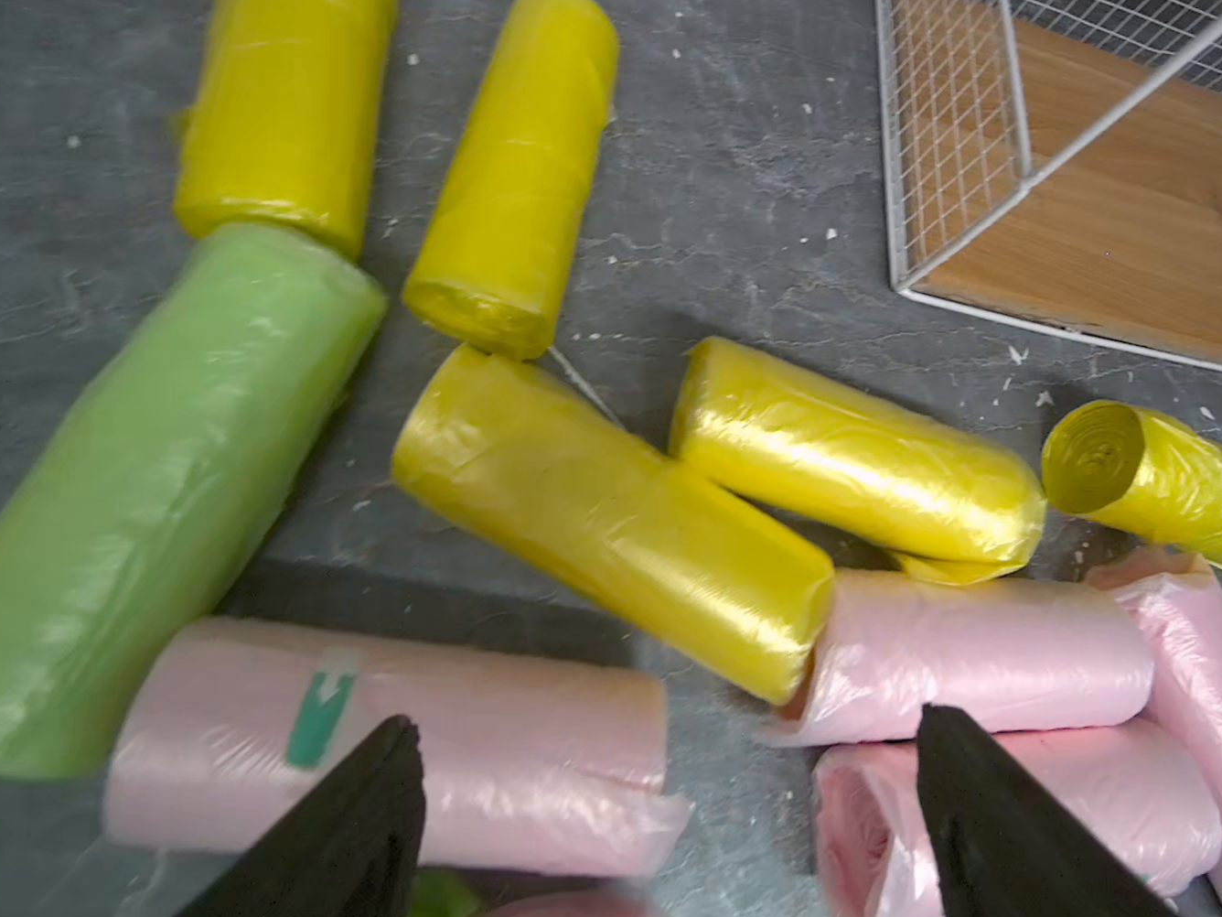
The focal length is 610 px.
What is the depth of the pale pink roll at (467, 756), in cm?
14.8
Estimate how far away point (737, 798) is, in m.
0.216
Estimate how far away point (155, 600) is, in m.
0.156
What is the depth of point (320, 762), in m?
0.151
